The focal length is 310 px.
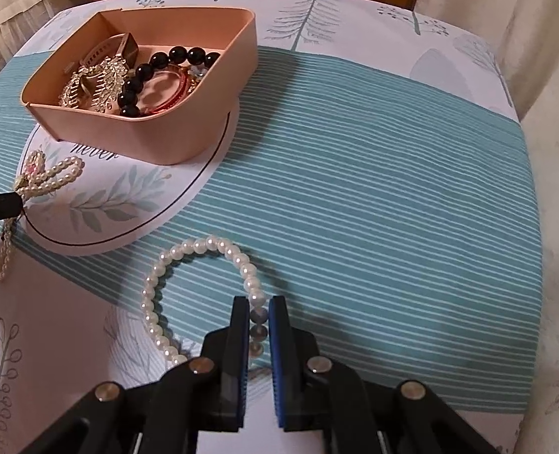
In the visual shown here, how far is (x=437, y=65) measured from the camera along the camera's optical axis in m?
0.23

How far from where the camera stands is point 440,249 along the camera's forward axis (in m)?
0.16

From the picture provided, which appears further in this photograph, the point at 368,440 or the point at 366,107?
the point at 366,107

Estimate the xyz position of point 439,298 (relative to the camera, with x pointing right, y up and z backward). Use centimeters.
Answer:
(9.0, -3.9, -15.0)

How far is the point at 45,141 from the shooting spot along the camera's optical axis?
20.3 centimetres

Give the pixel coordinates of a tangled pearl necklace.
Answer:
(57, 176)

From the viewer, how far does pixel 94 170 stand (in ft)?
0.61

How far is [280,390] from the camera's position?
0.227 ft

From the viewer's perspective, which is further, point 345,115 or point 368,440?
point 345,115

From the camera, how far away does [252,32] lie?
0.608ft

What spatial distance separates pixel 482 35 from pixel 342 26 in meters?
0.33

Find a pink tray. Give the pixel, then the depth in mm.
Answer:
(207,116), 173 mm

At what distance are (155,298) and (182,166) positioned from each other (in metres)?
0.08

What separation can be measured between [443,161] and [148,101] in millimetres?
219

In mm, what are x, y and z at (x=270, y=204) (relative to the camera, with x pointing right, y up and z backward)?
(-5, 13, -173)

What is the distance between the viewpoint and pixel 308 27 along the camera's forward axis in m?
0.24

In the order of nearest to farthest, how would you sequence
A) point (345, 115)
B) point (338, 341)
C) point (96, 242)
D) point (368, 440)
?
point (368, 440)
point (338, 341)
point (96, 242)
point (345, 115)

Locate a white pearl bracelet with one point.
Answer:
[177, 276]

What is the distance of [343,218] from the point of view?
16.9 centimetres

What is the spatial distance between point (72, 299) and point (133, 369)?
0.06 metres
